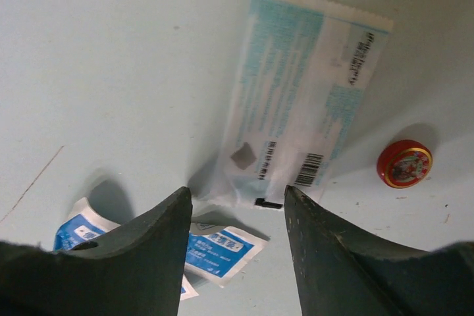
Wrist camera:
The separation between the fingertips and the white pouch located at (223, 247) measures 4 cm.
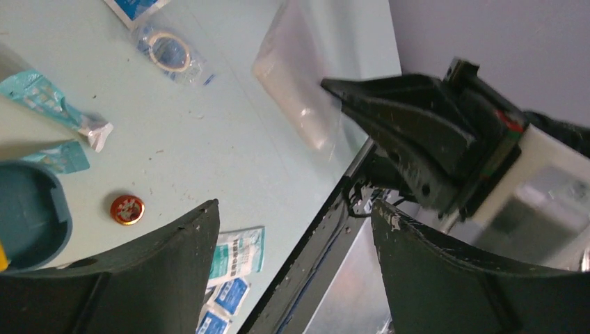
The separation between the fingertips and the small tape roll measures 21 cm.
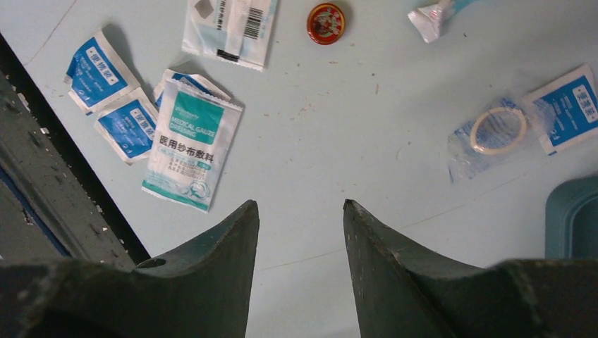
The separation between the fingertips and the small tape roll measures 15 cm.
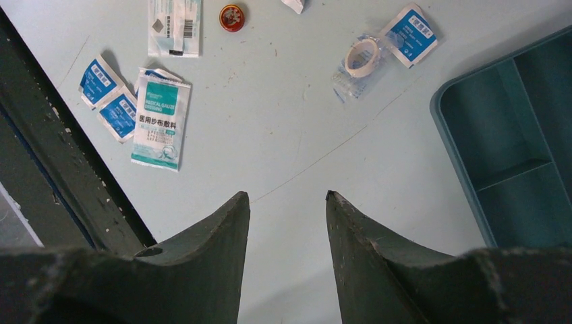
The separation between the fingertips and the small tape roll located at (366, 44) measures 20 cm.
